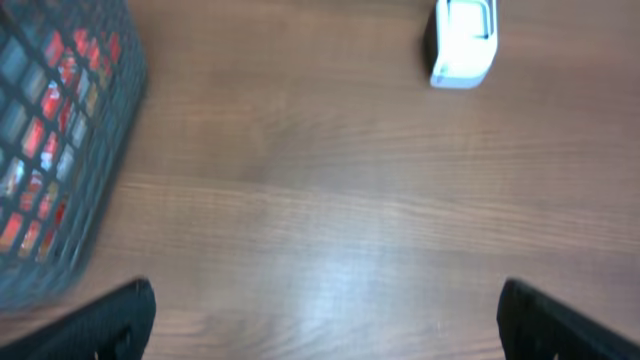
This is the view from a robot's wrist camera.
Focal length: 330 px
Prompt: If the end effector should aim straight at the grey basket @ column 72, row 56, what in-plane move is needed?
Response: left: 8.7 inches and up: 1.8 inches

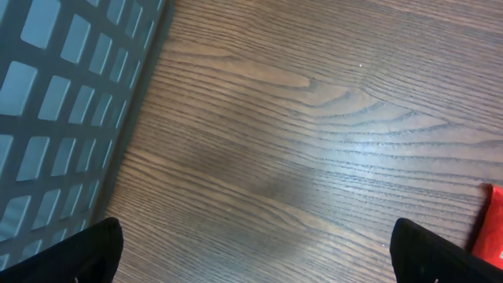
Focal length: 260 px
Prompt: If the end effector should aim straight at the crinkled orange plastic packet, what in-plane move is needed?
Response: right: 7.7 inches and down: 3.8 inches

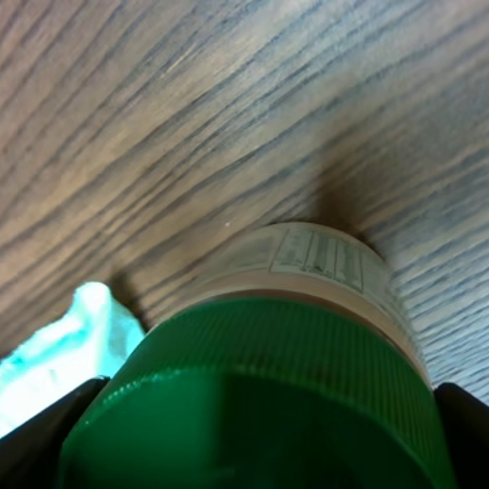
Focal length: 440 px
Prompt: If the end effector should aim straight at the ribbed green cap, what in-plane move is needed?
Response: left: 0.1 inches and up: 1.1 inches

